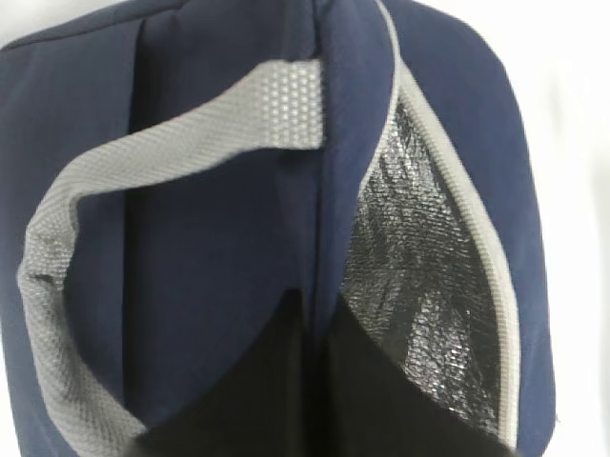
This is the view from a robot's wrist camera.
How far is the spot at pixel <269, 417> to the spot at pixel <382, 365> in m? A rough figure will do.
They're about 0.03 m apart.
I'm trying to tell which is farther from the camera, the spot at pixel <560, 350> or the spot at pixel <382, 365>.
The spot at pixel <560, 350> sits farther back.
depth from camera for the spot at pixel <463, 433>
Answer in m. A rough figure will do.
0.06 m, roughly.
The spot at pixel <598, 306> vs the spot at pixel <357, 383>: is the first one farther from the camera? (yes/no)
yes
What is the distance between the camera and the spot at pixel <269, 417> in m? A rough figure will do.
It's about 0.06 m away.
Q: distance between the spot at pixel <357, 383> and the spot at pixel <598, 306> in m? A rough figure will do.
approx 0.52 m
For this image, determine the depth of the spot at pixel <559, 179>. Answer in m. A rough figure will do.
It's roughly 0.48 m from the lens.
